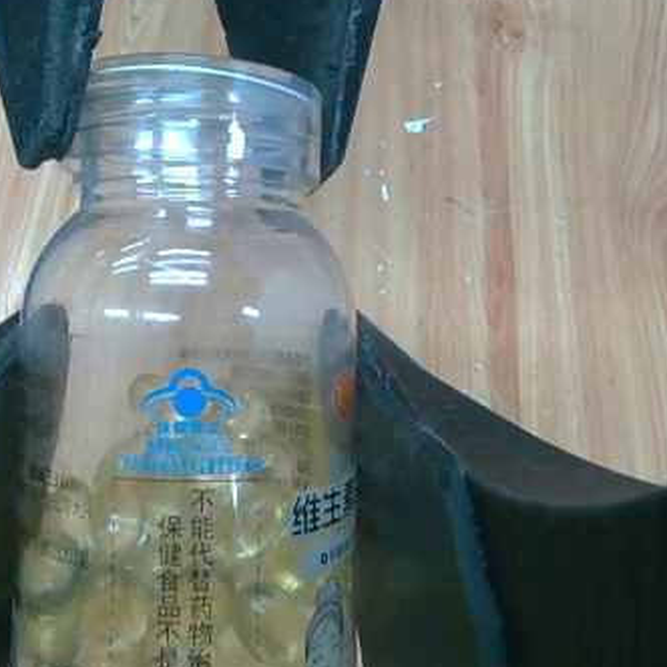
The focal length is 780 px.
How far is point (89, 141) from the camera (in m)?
0.11
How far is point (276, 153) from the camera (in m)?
0.11
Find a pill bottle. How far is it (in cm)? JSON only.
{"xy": [185, 495], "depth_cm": 9.2}
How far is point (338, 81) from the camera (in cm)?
12.8
